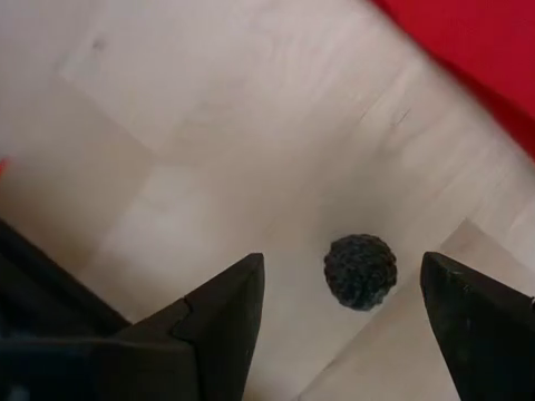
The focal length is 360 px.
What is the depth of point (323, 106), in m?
0.116
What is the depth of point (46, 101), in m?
0.125
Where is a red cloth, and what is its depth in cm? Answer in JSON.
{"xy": [531, 90], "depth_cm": 10.3}
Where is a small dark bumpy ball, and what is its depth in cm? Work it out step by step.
Position in the image: (361, 271)
Edge pixels: (360, 234), (360, 310)
Apparent size = 310 − 234 = 76 px
Physical size ≈ 2.4 cm
Distance = focal length × physical size / apparent size = 360 × 2.4 / 76 = 11.4 cm
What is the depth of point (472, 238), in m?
0.119
